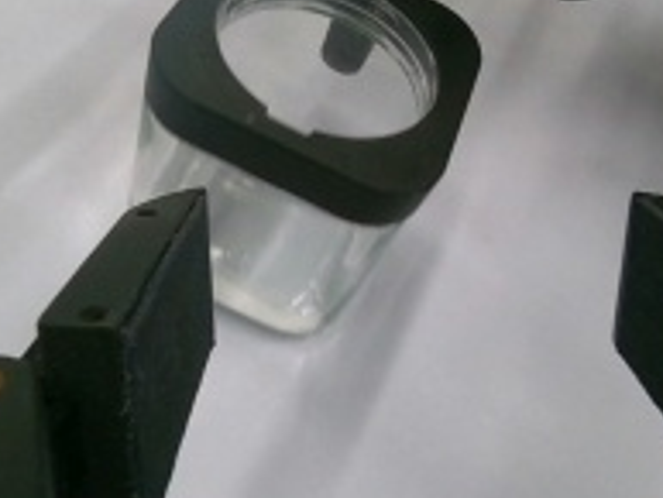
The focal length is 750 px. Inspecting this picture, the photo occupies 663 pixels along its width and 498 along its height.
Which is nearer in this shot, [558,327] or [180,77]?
[180,77]

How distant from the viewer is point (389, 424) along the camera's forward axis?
0.732 ft

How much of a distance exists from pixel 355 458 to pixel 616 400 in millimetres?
98

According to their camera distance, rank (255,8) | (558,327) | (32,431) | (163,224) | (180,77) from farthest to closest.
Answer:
(558,327)
(255,8)
(180,77)
(163,224)
(32,431)

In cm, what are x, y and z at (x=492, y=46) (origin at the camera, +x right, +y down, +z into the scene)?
(7.3, -9.2, 33.5)

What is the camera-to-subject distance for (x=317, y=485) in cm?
20.7

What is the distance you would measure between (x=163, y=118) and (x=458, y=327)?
0.417 feet

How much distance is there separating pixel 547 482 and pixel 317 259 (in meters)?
0.103

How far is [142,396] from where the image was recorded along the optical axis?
0.075m

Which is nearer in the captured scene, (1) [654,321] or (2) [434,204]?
(1) [654,321]

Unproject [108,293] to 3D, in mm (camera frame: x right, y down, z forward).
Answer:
(-23, 5, 77)

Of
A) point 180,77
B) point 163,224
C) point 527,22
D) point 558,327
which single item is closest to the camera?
point 163,224

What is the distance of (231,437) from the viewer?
207mm

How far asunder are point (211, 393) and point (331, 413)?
3.6 cm

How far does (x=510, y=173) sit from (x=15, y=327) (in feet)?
0.619

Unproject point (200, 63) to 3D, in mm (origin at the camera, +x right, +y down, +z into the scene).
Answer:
(-29, -41, 166)

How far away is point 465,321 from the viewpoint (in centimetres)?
25.1

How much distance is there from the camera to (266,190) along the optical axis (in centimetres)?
17.5

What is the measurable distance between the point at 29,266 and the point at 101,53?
90 mm

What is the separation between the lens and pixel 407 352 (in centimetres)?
23.8

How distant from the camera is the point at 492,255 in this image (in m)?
0.269

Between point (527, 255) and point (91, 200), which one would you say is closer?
point (91, 200)

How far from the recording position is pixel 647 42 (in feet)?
1.230
